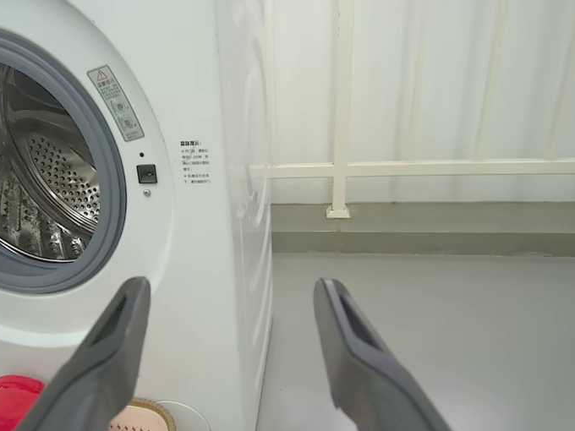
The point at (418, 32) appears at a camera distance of 134.5 centimetres.
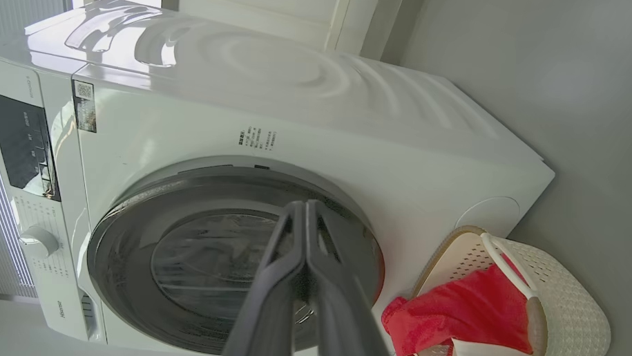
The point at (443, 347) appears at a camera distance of 61.3 centimetres.
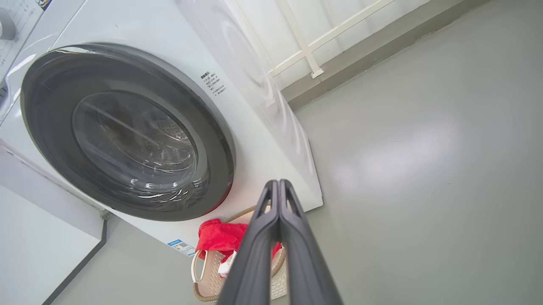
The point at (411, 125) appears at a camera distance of 69.5 centimetres.
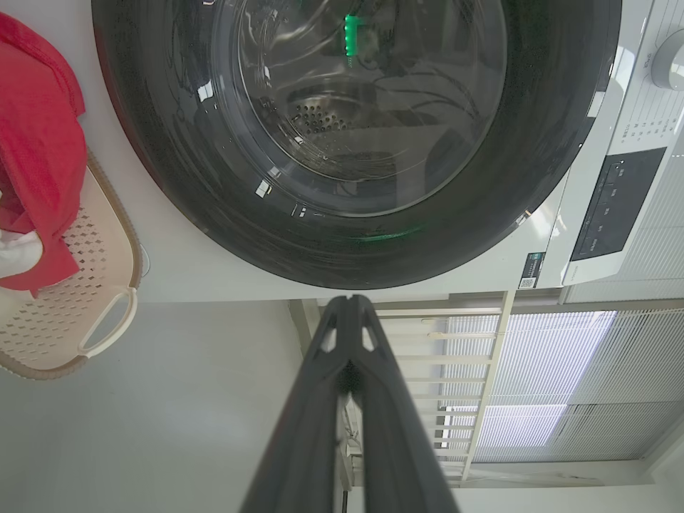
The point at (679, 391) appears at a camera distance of 190.0 centimetres.
